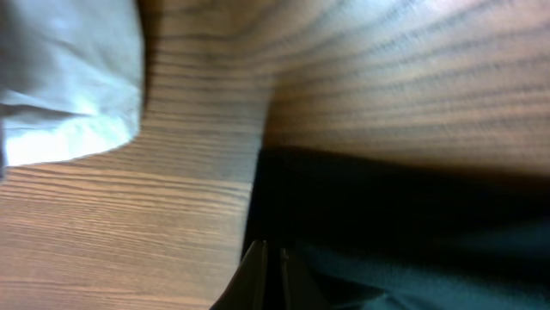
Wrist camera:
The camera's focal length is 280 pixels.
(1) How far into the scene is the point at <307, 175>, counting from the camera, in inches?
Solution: 7.3 in
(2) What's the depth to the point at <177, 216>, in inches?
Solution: 8.9 in
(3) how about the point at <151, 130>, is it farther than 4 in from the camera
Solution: Yes
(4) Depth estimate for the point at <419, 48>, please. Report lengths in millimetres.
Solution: 140 mm
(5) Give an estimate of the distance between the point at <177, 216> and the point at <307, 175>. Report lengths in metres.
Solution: 0.114 m
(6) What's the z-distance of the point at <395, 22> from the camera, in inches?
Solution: 5.3 in
